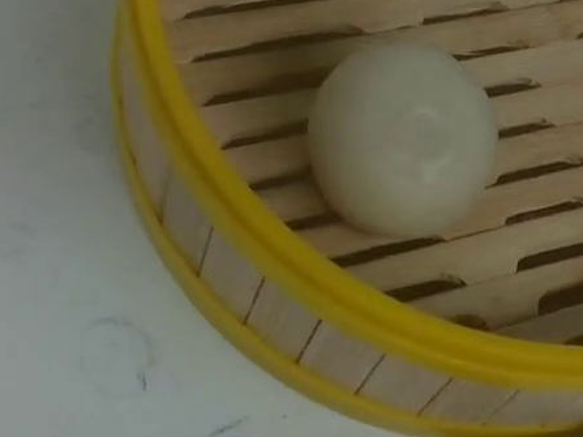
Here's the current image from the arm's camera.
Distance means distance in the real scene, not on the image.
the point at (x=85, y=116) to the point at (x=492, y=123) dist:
123 millimeters
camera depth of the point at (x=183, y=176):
298 millimeters
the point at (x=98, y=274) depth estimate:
344 millimeters
